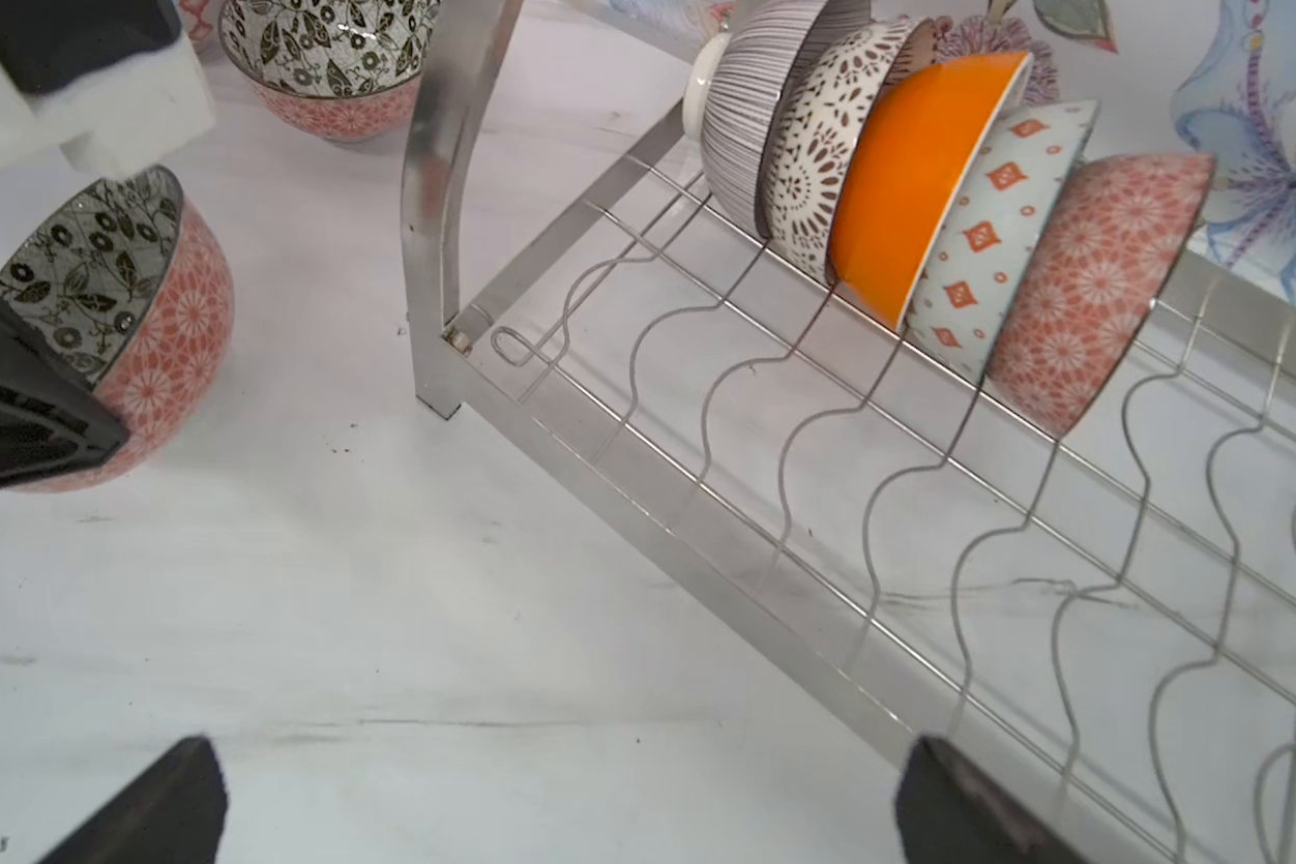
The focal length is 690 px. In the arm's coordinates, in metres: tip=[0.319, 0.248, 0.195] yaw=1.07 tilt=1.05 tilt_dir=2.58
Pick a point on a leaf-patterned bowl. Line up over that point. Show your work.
Leaf-patterned bowl: at (328, 21)
Spot straight below the gripper: (493, 827)
Error right in the picture ≈ -0.116 m
Error up in the picture ≈ 0.385 m
Picture right, in the arm's axes = (cos(yaw), sin(yaw)) = (cos(1.07), sin(1.07)) = (0.480, 0.877)
Picture up, in the arm's axes = (-sin(yaw), cos(yaw)) = (-0.877, 0.480)
Move = error right * picture right + error up * picture up = -0.116 * (0.480, 0.877) + 0.385 * (-0.877, 0.480) = (-0.393, 0.083) m
New position = tip + move = (0.319, 0.248) + (-0.393, 0.083) = (-0.074, 0.331) m
Distance to move = sqrt((-0.393)^2 + 0.083^2) = 0.402 m
Lined up to begin with (within 0.02 m)? 0.402 >= 0.02, so no
